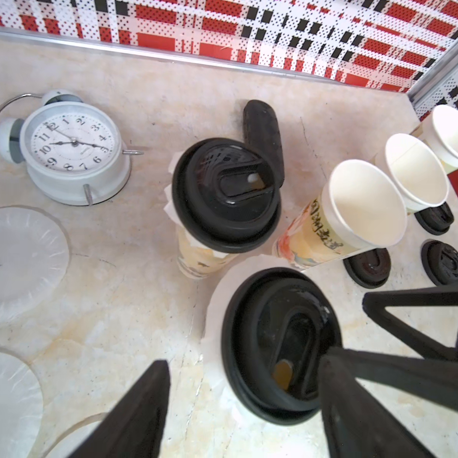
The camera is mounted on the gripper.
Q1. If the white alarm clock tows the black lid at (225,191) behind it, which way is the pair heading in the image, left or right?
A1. left

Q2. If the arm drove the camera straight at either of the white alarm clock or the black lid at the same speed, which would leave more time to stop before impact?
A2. the white alarm clock

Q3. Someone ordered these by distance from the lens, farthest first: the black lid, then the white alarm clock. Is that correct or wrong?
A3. wrong

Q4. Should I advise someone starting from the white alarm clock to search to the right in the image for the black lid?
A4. yes

